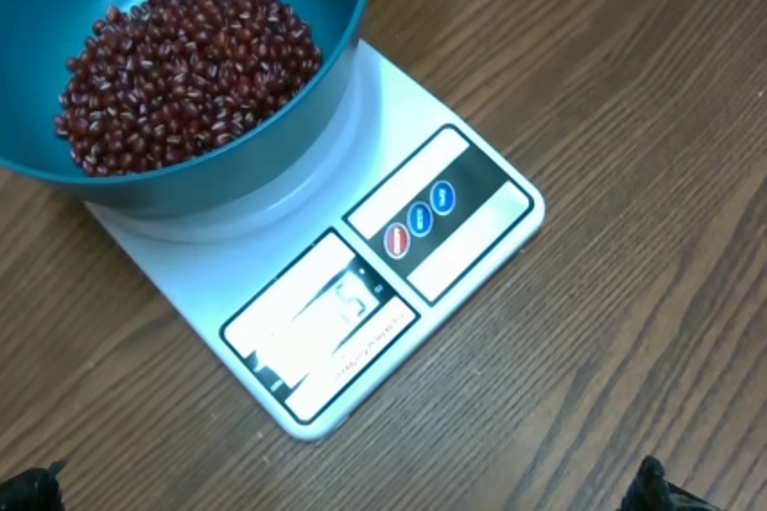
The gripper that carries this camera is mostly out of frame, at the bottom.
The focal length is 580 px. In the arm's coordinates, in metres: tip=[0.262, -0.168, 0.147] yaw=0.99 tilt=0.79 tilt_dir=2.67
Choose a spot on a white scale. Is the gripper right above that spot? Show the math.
White scale: at (316, 277)
Going straight down, the gripper lands at: (386, 497)
Offset right in the image ≈ -0.029 m
Offset up in the image ≈ 0.090 m
Image right, in the arm's axes = (cos(yaw), sin(yaw)) = (cos(0.99), sin(0.99)) = (0.549, 0.836)
Image up, in the arm's axes = (-sin(yaw), cos(yaw)) = (-0.836, 0.549)
Move = offset right × image right + offset up × image up = -0.029 × (0.549, 0.836) + 0.090 × (-0.836, 0.549) = (-0.091, 0.025) m
Target = tip + move = (0.262, -0.168) + (-0.091, 0.025) = (0.171, -0.143) m
Length of the move = √((-0.091)² + 0.025²) = 0.094 m
Lined up (within 0.02 m)? 0.094 ≥ 0.02, so no
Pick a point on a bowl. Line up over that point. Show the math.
Bowl: at (0, 24)
Going straight down, the gripper lands at: (386, 497)
Offset right in the image ≈ -0.155 m
Offset up in the image ≈ 0.183 m
Image right, in the arm's axes = (cos(yaw), sin(yaw)) = (cos(0.99), sin(0.99)) = (0.549, 0.836)
Image up, in the arm's axes = (-sin(yaw), cos(yaw)) = (-0.836, 0.549)
Move = offset right × image right + offset up × image up = -0.155 × (0.549, 0.836) + 0.183 × (-0.836, 0.549) = (-0.238, -0.029) m
Target = tip + move = (0.262, -0.168) + (-0.238, -0.029) = (0.024, -0.197) m
Length of the move = √((-0.238)² + (-0.029)²) = 0.240 m
Lined up already (within 0.02 m)? 0.240 ≥ 0.02, so no
